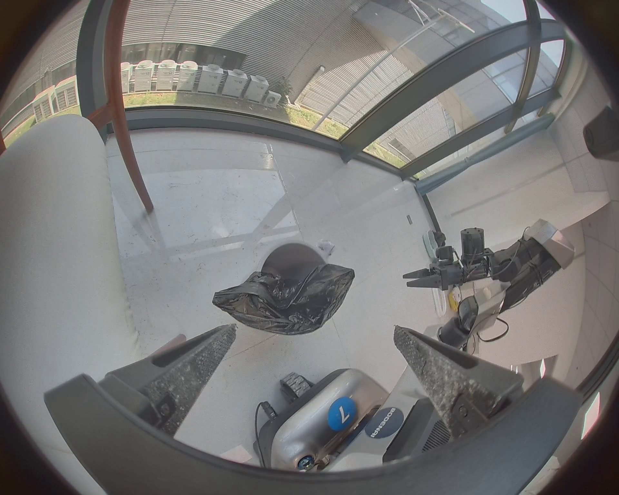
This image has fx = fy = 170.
Tell me how far it is between point <166, 256> and point <453, 201>. Answer in millimeters.
4305 millimetres.
Ranking point <355, 207> and point <204, 200> by distance from the camera, which comes out farther?
Point <355, 207>.
distance from point <437, 297> to point <204, 200>? Answer in millimeters.
2637 millimetres.
Please determine whether point <396, 315> is closer to the camera than point <166, 256>. Reply YES or NO.
NO.
whether point <331, 189> is farther from the viewer than point <437, 297>
Reply YES or NO.
NO.
From the camera, how far is point <453, 201>? Answer in millimeters.
2787 millimetres.
how far point <355, 207> from point <396, 315>
Answer in millimeters.
846 millimetres.
